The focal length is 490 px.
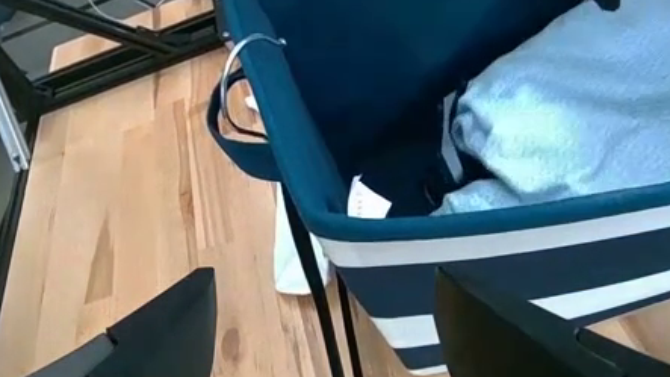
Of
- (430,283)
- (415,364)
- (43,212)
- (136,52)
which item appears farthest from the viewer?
(136,52)

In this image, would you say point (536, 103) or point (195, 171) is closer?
point (536, 103)

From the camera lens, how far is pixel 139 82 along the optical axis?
2.304 ft

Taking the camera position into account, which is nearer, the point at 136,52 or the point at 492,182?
the point at 492,182

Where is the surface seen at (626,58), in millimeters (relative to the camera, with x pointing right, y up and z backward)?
(196, 88, -351)

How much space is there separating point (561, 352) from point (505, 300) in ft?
0.068

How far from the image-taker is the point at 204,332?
0.089 meters

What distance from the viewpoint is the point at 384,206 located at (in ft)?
0.765

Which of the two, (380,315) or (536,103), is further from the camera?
(536,103)

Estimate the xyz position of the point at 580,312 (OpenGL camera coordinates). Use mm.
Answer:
(133, -68, -278)

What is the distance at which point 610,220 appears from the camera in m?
0.155

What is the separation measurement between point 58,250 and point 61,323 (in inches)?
3.91

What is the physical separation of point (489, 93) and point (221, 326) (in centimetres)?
29.4

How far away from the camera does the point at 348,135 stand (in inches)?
18.32

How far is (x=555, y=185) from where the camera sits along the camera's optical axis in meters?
0.325

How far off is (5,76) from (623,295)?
0.758 meters

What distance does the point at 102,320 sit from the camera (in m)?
0.454

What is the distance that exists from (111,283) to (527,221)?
446 millimetres

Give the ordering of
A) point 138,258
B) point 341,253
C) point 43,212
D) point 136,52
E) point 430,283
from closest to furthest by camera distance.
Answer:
point 341,253 < point 430,283 < point 138,258 < point 43,212 < point 136,52

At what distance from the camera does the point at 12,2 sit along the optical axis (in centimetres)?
58.3

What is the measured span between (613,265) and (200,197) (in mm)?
417

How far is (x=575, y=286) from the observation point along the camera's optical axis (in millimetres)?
224

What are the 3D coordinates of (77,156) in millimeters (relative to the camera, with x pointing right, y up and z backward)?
(-345, 43, -625)
